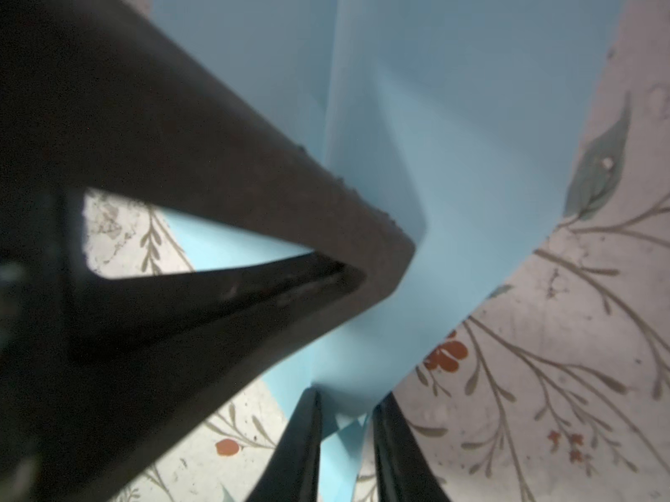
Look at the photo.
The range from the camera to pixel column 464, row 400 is 90 mm.
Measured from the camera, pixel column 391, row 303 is 90 mm away.
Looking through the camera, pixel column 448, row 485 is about 96 mm away.
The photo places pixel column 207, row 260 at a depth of 105 mm.
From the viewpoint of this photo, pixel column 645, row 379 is 77 mm away.
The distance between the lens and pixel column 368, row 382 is 95 mm.
